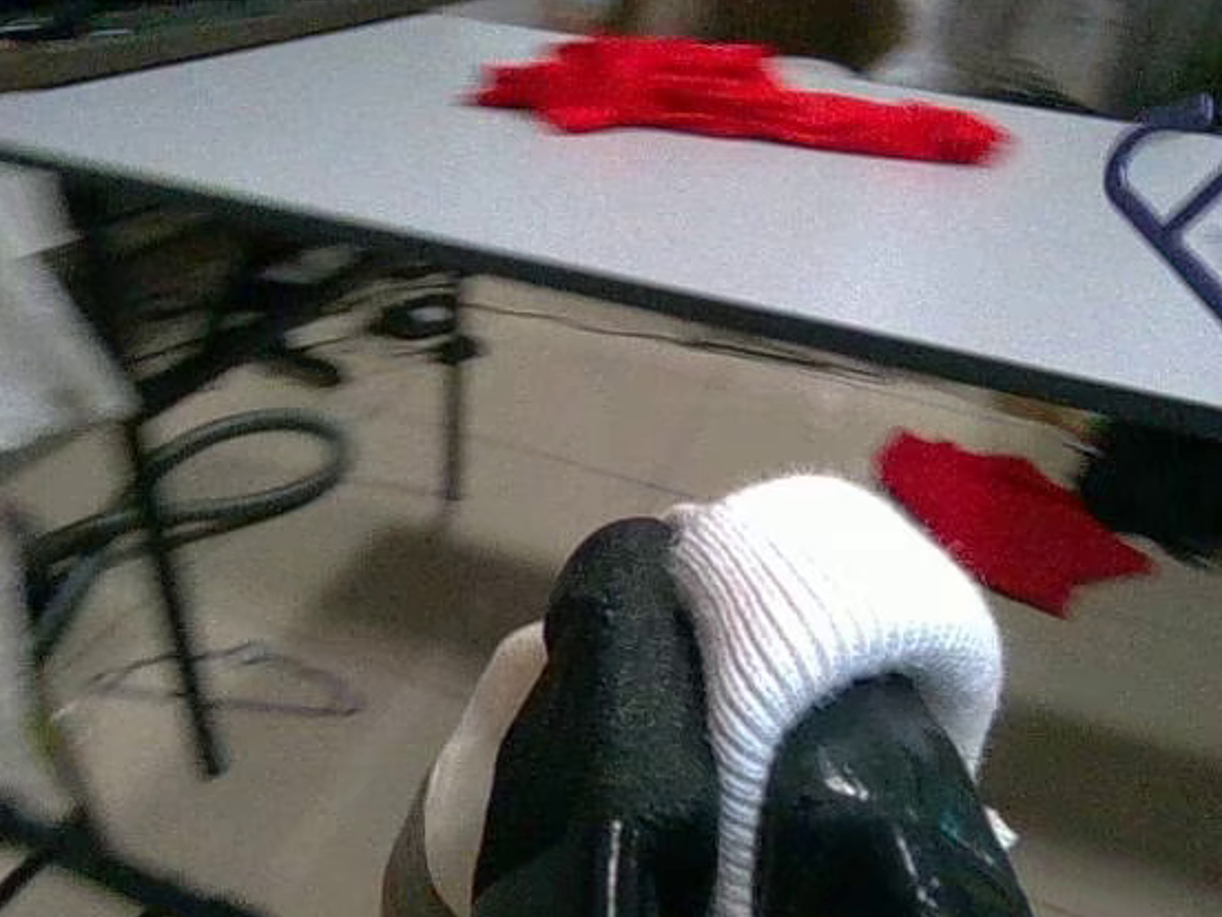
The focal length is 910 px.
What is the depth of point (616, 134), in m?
0.716
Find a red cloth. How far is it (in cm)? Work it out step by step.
Position in the image: (680, 85)
Edge pixels: (489, 74), (959, 111)
Size in pixels = sqrt((959 - 489)^2 + (111 - 74)^2) = 471 px
Real size: about 40.1 cm
Distance from the camera = focal length * real size / size in pixels = 910 * 40.1 / 471 = 77.5 cm
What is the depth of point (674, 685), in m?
0.064
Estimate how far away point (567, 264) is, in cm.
48.7
